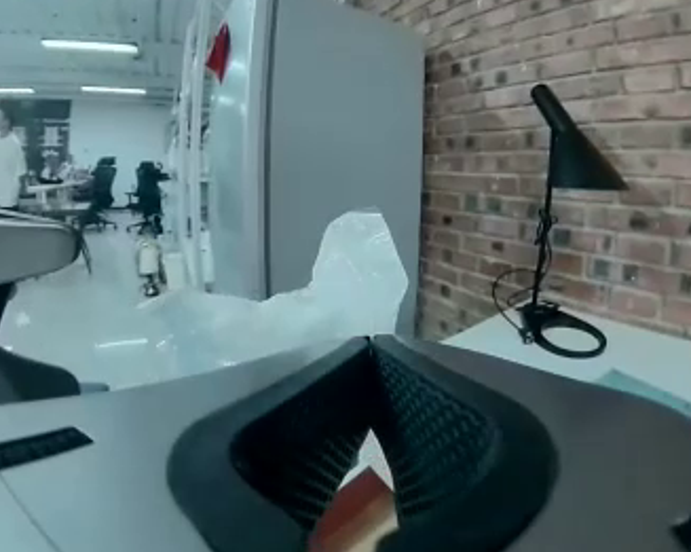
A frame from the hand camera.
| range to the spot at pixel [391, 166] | 83.8 centimeters |
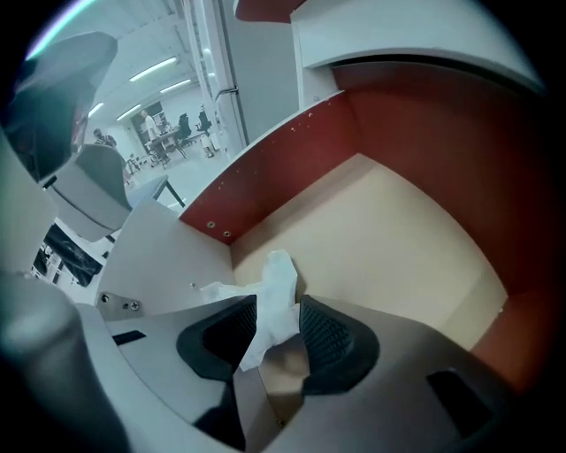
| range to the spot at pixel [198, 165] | 175.0 centimeters |
